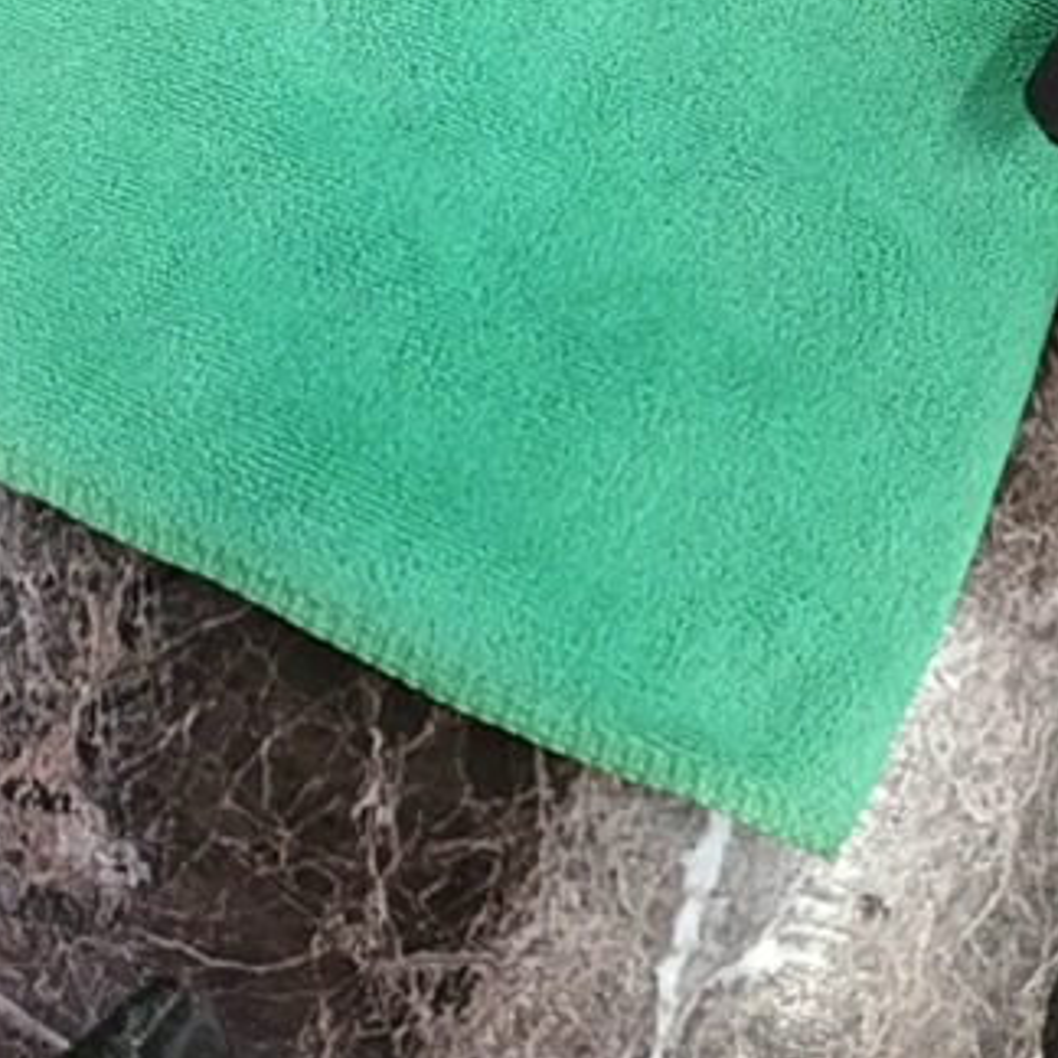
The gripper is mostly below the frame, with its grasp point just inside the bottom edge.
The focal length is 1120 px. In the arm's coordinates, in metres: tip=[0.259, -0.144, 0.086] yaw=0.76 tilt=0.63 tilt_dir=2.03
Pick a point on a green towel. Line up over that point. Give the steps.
Green towel: at (298, 119)
Spot straight below the gripper: (540, 887)
Gap right in the image ≈ -0.038 m
Gap up in the image ≈ 0.114 m
Image right, in the arm's axes = (cos(yaw), sin(yaw)) = (cos(0.76), sin(0.76)) = (0.725, 0.689)
Image up, in the arm's axes = (-sin(yaw), cos(yaw)) = (-0.689, 0.725)
Move = gap right · image right + gap up · image up = -0.038 · (0.725, 0.689) + 0.114 · (-0.689, 0.725) = (-0.106, 0.056) m
New position = tip + move = (0.259, -0.144) + (-0.106, 0.056) = (0.153, -0.088) m
Distance to move = √((-0.106)² + 0.056²) = 0.120 m
Lined up before the move (within 0.02 m)? 0.120 ≥ 0.02, so no
